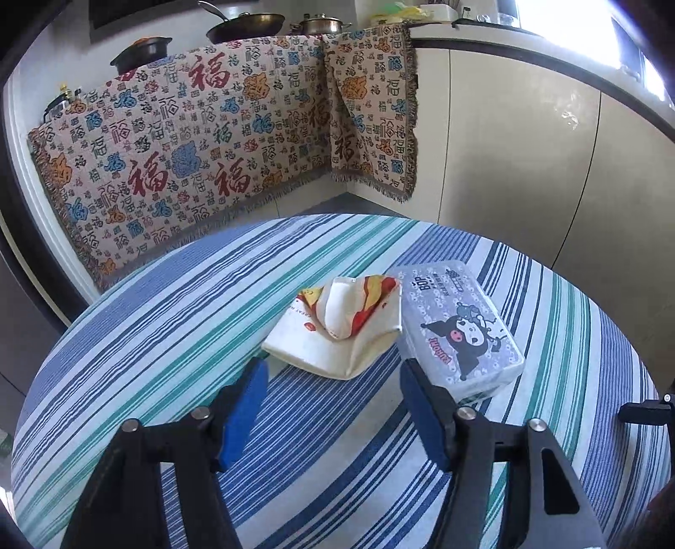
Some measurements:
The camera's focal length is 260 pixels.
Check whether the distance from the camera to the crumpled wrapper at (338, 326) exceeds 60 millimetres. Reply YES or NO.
YES
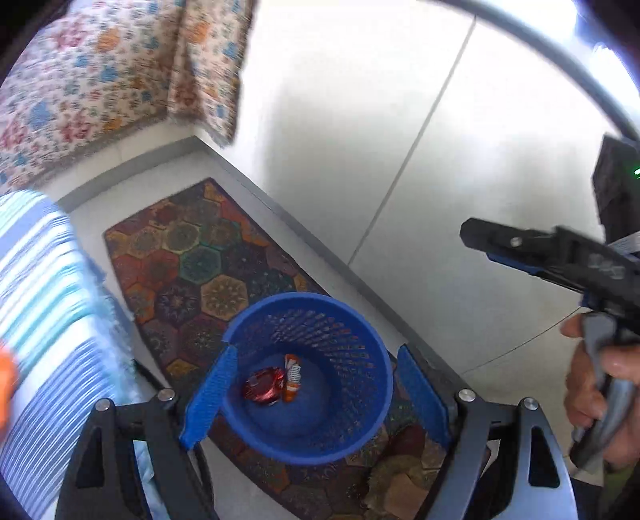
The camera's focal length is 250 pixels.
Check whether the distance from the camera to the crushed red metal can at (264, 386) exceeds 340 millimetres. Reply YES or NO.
YES
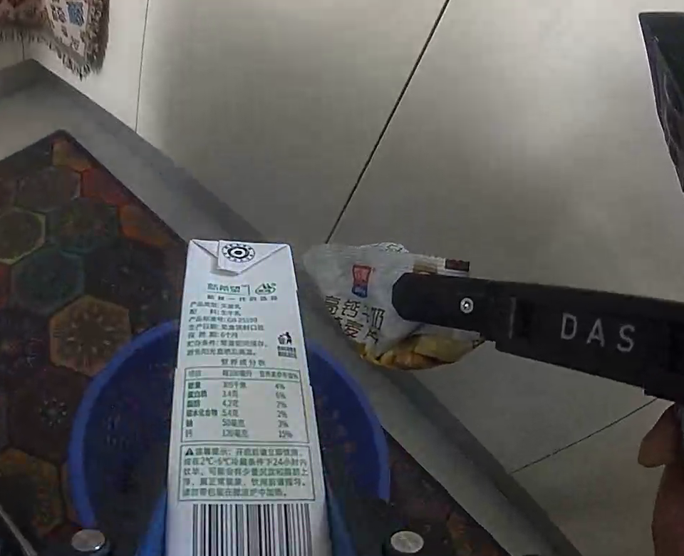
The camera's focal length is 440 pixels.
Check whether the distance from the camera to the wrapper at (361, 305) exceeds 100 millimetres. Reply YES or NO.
YES
